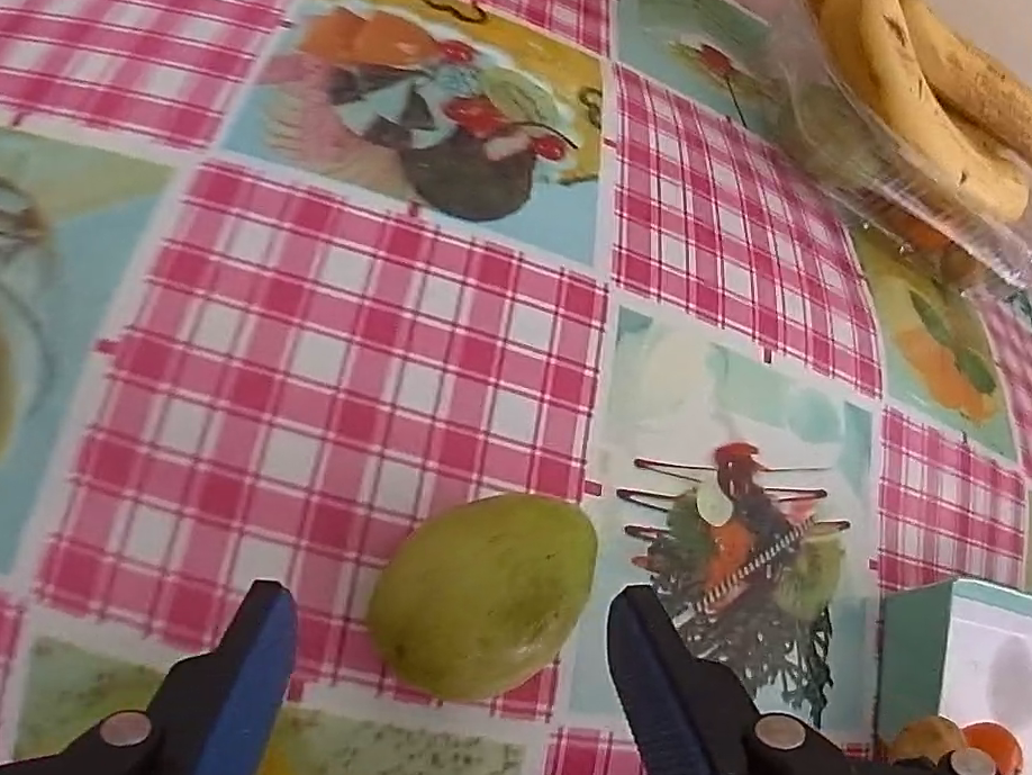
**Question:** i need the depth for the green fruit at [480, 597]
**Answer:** 0.123 m

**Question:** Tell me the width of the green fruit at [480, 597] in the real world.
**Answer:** 0.037 m

